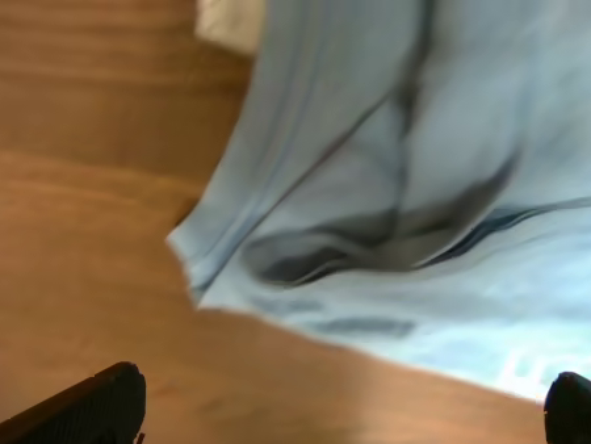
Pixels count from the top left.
Operator: I need to line up with the fabric at (482, 208). How far sideways? (in meters)
Robot: right 0.053 m
